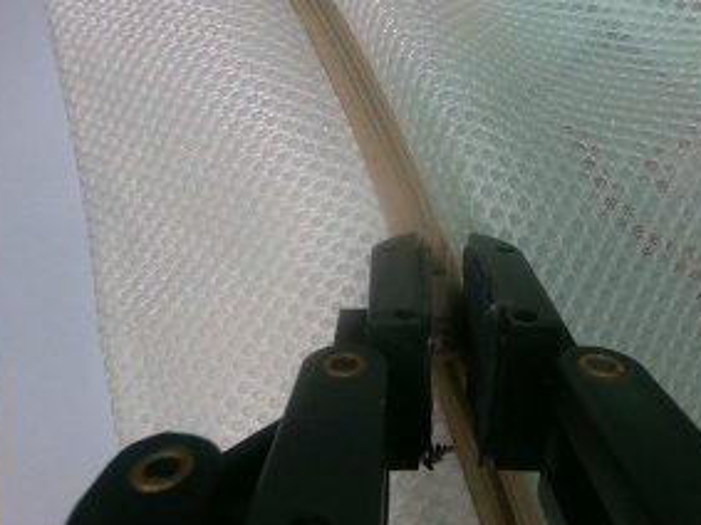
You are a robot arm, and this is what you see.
Measure the spot at pixel <407, 33> to the spot at <360, 97>, straight line. -> 0.022 m.
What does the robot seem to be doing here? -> Gripping or following a tan strip
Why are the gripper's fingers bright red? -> They aren't red; they're black.
Range to the spot at <360, 97>? -> 0.145 m.
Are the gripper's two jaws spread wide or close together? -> The two jaws are close together, with only a narrow gap between them.
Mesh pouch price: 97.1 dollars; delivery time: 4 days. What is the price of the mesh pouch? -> 97.1 dollars
